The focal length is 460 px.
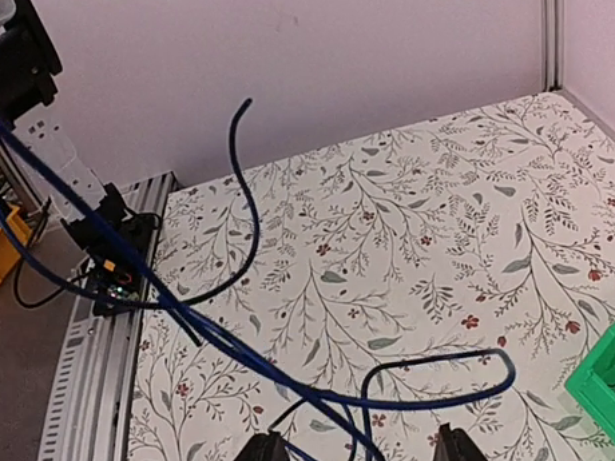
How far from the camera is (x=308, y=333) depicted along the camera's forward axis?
0.480m

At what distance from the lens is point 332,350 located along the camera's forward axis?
45.5 cm

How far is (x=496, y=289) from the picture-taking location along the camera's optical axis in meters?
0.449

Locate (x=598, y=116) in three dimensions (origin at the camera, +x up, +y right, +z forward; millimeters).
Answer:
(187, 475, 626)

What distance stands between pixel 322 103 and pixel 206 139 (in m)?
0.214

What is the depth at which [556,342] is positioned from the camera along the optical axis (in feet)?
1.254

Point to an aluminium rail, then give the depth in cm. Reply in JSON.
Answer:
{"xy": [82, 381], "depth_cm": 50.6}

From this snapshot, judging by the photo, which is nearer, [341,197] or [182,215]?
[341,197]

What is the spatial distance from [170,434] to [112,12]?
600mm

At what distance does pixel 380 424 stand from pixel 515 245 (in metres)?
0.256

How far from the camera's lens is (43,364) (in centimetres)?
54.3

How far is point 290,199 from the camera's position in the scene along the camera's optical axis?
2.163ft

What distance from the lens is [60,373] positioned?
52.4cm

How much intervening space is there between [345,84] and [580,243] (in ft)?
1.508

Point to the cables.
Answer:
[362,401]

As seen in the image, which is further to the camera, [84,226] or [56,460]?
[84,226]

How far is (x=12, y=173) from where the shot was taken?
748 millimetres

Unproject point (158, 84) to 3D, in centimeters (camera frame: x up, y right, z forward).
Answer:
(23.9, -25.1, 70.7)

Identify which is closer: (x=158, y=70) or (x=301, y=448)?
(x=301, y=448)
